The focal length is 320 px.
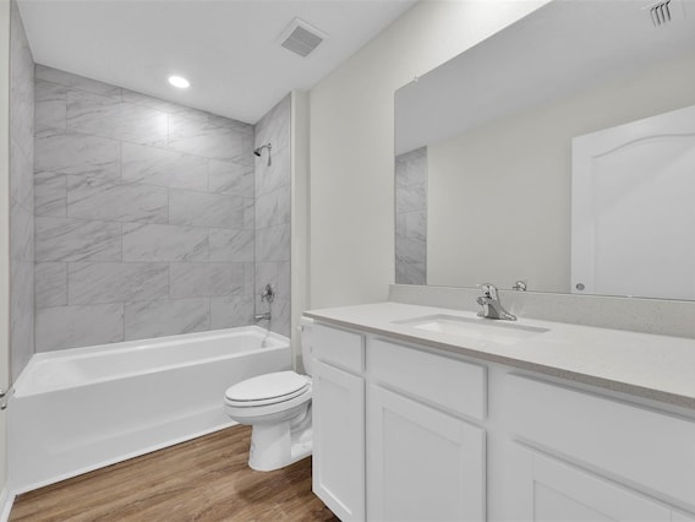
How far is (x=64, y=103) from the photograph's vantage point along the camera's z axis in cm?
241

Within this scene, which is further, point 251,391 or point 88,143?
point 88,143

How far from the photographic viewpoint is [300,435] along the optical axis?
207 centimetres

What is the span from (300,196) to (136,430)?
1887mm

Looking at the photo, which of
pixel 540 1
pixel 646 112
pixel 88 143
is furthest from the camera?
pixel 88 143

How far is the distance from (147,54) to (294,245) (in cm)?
159

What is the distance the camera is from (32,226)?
2.25m

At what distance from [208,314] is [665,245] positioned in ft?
10.2

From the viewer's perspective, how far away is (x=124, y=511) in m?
1.52

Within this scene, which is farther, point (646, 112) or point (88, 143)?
point (88, 143)

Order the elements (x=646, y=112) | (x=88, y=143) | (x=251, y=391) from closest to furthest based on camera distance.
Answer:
(x=646, y=112)
(x=251, y=391)
(x=88, y=143)

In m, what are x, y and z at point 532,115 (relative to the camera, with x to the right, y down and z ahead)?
(0.74, -0.58, 1.26)

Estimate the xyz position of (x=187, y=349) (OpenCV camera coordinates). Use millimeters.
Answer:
(-1363, 759, 2811)

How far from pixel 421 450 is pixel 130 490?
1603mm

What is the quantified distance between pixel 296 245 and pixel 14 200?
161 cm

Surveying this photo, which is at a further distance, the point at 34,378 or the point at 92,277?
the point at 92,277

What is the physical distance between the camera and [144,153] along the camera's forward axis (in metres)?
2.71

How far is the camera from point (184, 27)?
6.33 feet

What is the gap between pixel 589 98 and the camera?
3.62 feet

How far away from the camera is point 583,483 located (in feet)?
2.06

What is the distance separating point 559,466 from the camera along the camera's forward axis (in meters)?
0.66

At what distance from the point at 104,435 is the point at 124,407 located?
16 cm

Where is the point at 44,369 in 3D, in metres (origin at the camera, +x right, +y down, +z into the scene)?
(-2.01, 0.72, 2.23)
